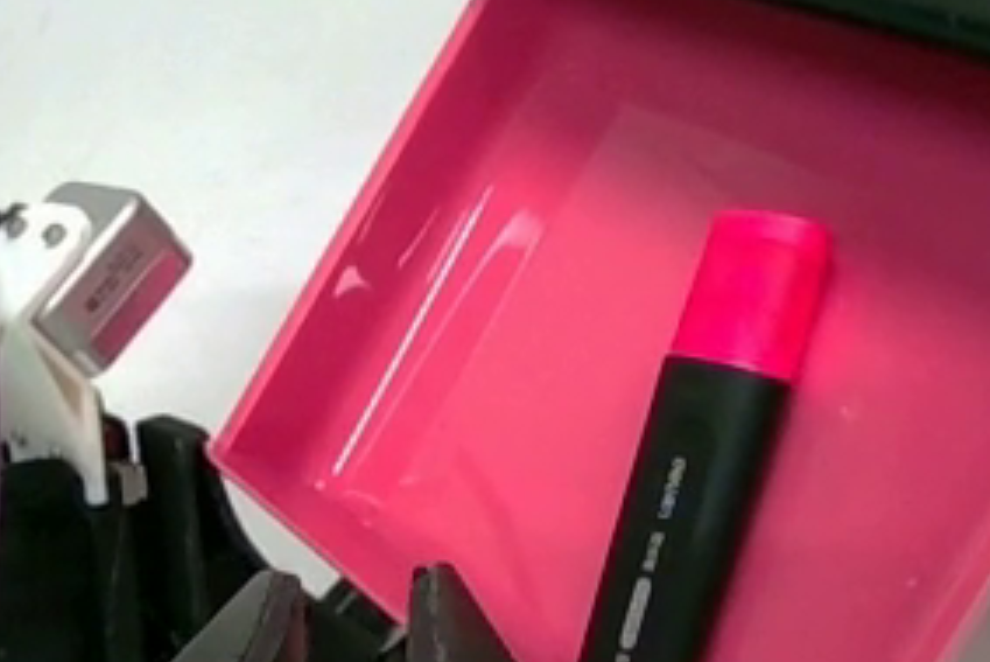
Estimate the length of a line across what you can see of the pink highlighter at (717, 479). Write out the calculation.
Physical size ≈ 2.5 cm
Edge pixels: (638, 454), (761, 493)
Size in pixels = √((761 − 638)² + (493 − 454)²) = 129 px
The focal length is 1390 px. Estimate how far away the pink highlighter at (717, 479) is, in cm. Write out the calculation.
Depth = focal length × physical size / size in pixels = 1390 × 2.5 / 129 = 26.9 cm
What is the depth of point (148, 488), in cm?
34.1
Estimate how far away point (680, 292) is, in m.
0.296
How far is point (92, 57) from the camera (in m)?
0.718
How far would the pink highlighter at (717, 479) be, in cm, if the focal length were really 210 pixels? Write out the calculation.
Depth = focal length × physical size / size in pixels = 210 × 2.5 / 129 = 4.1 cm
